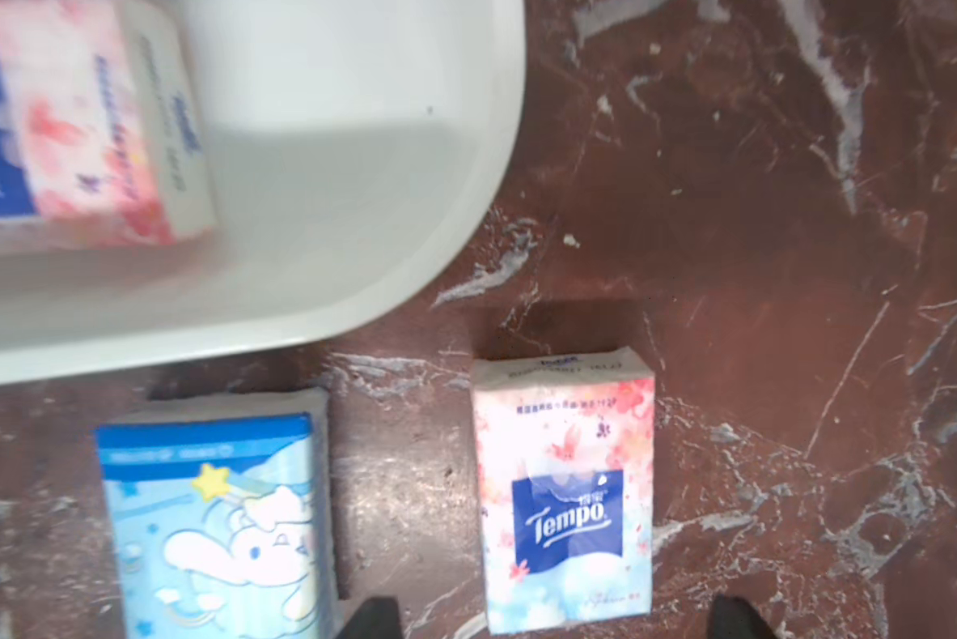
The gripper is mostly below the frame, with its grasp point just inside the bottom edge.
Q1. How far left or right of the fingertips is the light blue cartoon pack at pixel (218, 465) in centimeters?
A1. 8.9cm left

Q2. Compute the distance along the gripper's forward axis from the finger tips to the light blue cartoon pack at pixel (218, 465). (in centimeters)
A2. about 4.9cm

